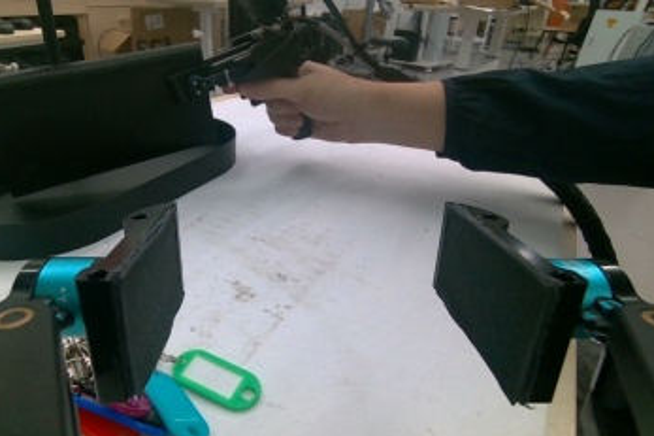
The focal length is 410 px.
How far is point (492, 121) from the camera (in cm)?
35.5
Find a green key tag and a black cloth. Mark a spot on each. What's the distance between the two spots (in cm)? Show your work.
Green key tag: at (202, 370), depth ≈ 21.3 cm
Black cloth: at (566, 127), depth ≈ 33.5 cm
Gap in the image plane ≈ 32.0 cm
Depth gap = 33.5 - 21.3 = 12.2 cm
Total distance = √(gap in the image plane² + depth gap²) = √(32.0² + 12.2²) = 34.2 cm
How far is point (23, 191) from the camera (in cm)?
34.6
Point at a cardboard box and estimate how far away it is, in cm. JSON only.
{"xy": [163, 25], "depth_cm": 244.0}
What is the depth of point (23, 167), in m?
0.335
